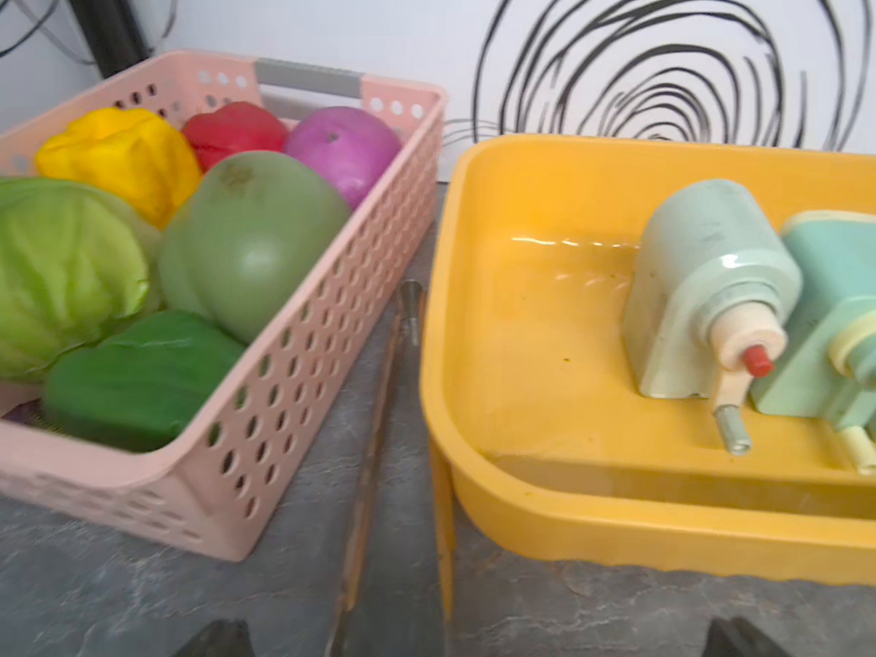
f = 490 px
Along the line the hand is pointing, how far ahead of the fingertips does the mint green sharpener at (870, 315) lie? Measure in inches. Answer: 5.0 in
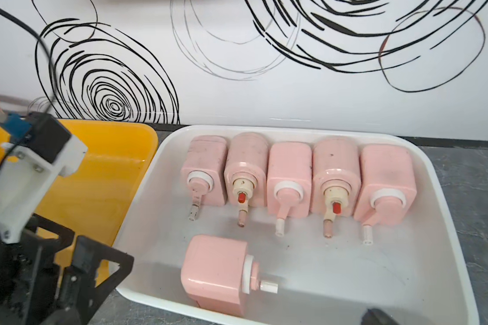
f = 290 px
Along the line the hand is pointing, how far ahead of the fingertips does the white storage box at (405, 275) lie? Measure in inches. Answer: 7.1 in
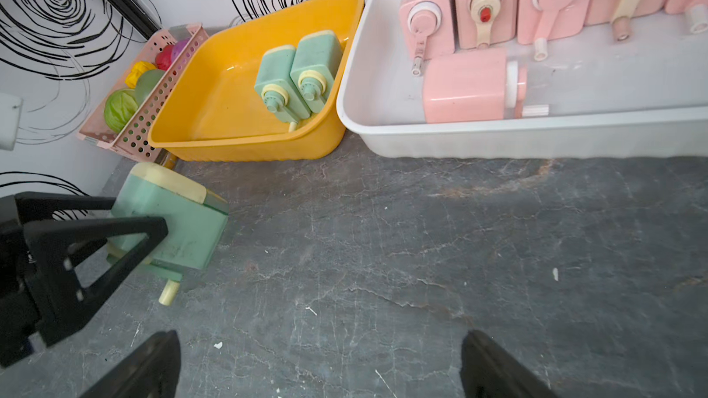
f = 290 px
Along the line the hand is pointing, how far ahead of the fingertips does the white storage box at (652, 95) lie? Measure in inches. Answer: 7.3 in
